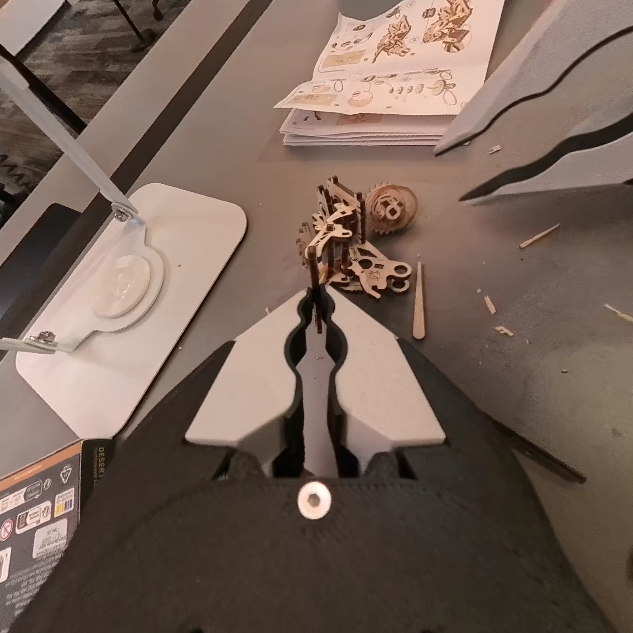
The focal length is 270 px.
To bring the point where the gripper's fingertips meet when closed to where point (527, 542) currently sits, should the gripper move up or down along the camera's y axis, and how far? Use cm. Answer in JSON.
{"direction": "down", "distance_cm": 5.6}

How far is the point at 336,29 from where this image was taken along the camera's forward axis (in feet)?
0.953

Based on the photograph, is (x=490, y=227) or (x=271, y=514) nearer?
(x=271, y=514)

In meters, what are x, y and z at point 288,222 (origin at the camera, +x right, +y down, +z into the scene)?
(-0.024, -0.080, 0.227)

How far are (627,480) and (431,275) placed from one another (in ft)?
0.439

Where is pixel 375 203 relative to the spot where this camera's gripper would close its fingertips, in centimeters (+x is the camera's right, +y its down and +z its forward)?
(4.0, -6.1, 2.9)

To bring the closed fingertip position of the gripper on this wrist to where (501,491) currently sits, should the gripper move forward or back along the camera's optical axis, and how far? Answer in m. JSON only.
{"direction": "back", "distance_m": 0.098}

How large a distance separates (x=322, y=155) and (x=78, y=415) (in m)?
0.300

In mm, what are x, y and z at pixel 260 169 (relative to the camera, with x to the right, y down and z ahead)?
(-55, -143, 259)

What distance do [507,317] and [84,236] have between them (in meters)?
0.410

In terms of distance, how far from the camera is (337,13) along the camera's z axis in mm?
314

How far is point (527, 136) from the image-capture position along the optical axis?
193mm

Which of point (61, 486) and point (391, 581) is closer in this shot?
point (391, 581)

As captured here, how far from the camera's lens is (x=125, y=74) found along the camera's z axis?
204.7cm

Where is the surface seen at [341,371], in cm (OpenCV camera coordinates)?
(0.8, 1.7, 8.2)

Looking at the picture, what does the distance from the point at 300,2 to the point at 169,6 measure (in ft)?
10.604

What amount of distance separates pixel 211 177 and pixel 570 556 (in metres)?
0.368

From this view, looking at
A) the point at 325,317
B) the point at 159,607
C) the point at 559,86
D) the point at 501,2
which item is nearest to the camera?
the point at 159,607

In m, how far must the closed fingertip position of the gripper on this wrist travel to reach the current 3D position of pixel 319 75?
0.264

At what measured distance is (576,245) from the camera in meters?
0.160

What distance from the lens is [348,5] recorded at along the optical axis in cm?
31.3

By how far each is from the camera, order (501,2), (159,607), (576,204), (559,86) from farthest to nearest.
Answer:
(501,2) > (559,86) > (576,204) > (159,607)

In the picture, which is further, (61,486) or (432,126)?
(432,126)

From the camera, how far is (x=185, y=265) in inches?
9.33

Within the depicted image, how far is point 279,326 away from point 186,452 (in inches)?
2.04

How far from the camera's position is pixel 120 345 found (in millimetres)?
225

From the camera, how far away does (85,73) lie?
2274mm
